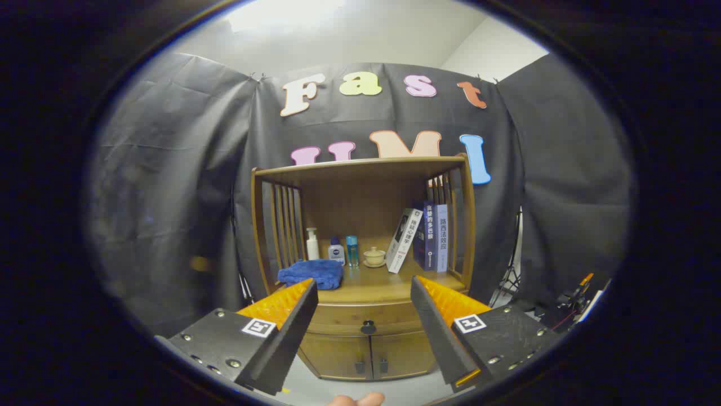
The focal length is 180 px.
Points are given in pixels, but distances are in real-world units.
I'm wondering how far the spot at pixel (325, 76) is from the spot at pixel (485, 316). Roughly 1258 millimeters.
How far is it from the spot at pixel (342, 250) over to the spot at pixel (388, 270)? About 201 millimeters.
Can you tell if the spot at pixel (342, 250) is more than 900 millimeters away from the camera? No.
Does the spot at pixel (388, 270) appear closer to the camera than the spot at pixel (479, 170) in this picture? Yes.
The spot at pixel (325, 76) is it farther from camera than the spot at pixel (293, 219)? Yes.
the depth at the spot at pixel (485, 316)? Looks like 62 millimeters.
Is the spot at pixel (263, 164) less than 410 millimeters from the camera? No.
How far apart are the spot at pixel (479, 170) and the spot at pixel (263, 164) in real space, point to point? They're about 1116 millimeters apart.
